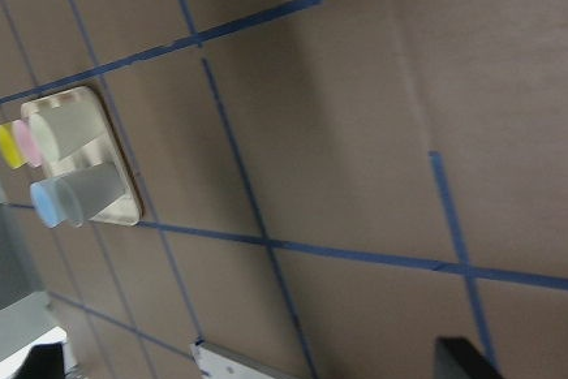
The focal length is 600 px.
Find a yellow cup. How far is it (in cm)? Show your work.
Position in the image: (5, 141)
Endpoints: (0, 125), (16, 168)
Size in pixels = √((16 − 0)² + (168 − 125)²) = 46 px
Real size ≈ 7.6 cm
Distance from the camera = focal length × real size ÷ size in pixels = 600 × 7.6 ÷ 46 = 99.1 cm
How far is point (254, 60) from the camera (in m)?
0.57
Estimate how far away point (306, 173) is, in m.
0.58
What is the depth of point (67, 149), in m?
0.84
